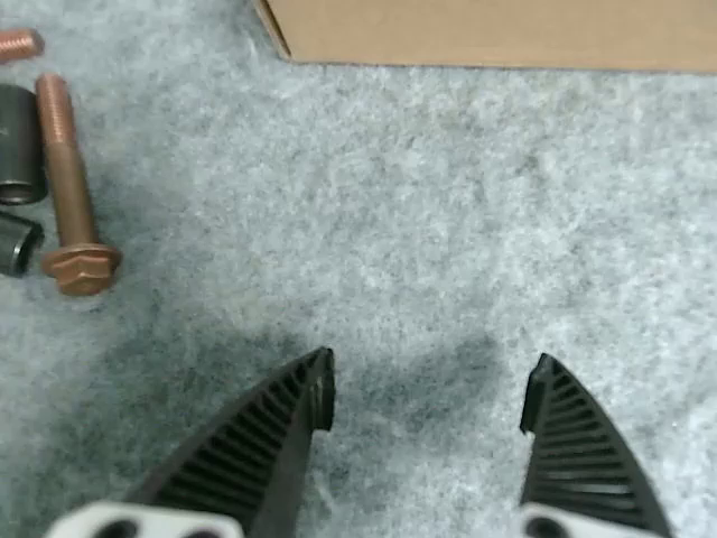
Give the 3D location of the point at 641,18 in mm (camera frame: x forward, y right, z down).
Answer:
(124, 66, -62)

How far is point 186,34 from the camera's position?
16.4 cm

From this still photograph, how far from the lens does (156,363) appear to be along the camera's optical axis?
0.471ft

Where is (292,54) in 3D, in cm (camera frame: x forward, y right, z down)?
(15.5, -2.4, -6.6)

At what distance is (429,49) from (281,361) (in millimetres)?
98

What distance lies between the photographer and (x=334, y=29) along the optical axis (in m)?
0.14

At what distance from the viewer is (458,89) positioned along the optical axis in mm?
150

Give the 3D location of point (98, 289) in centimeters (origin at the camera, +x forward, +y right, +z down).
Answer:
(15.0, -8.1, 0.6)

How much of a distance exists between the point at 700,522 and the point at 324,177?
0.431 feet

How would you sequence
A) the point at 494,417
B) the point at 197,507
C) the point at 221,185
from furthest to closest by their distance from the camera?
the point at 221,185 → the point at 494,417 → the point at 197,507

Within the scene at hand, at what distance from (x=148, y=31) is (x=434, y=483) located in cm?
16.3

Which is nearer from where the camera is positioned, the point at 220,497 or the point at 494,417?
the point at 220,497

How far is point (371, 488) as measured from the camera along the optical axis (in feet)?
0.43

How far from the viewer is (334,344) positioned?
14.0 cm

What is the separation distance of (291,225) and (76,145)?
0.07m

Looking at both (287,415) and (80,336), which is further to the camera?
(80,336)

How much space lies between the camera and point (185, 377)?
5.59 inches

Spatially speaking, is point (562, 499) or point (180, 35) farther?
point (180, 35)

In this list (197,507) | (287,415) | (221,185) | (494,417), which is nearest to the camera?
(197,507)

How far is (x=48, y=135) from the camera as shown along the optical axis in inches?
6.04

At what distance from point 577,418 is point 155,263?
0.12 metres

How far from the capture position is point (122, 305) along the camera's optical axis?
14.8 centimetres

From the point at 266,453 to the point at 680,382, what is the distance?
10.3cm
